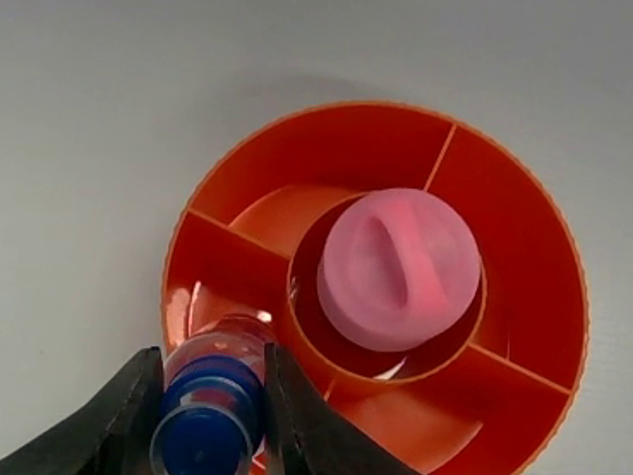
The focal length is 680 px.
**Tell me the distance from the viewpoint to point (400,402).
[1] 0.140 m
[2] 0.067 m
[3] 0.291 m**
3

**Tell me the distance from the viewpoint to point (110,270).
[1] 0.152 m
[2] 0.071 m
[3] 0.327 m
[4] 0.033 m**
3

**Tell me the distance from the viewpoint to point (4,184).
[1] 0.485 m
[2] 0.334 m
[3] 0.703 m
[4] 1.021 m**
2

